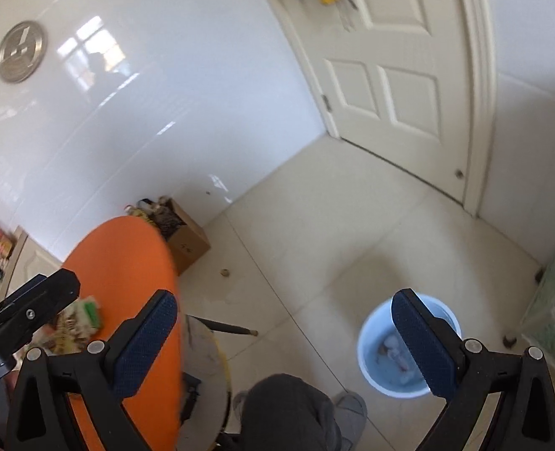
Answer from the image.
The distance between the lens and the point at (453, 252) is 29.5 inches.
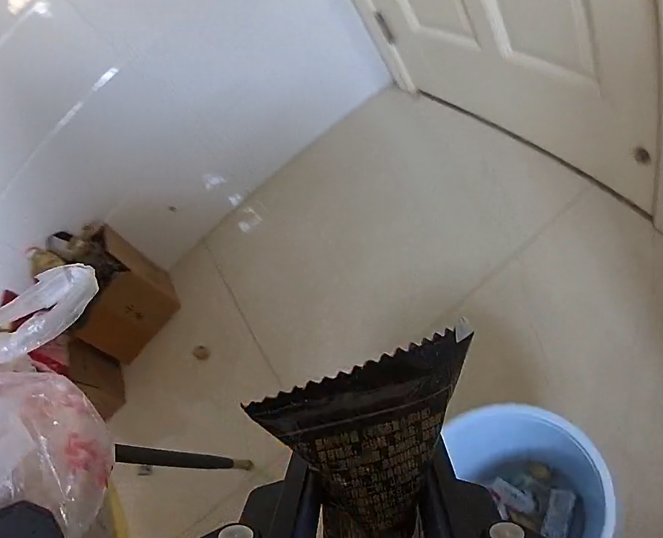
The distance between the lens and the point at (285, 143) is 51.4 inches.
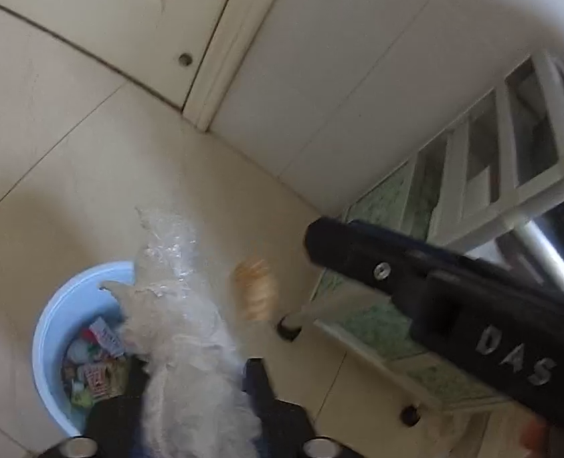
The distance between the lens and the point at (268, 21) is 28.4 inches.
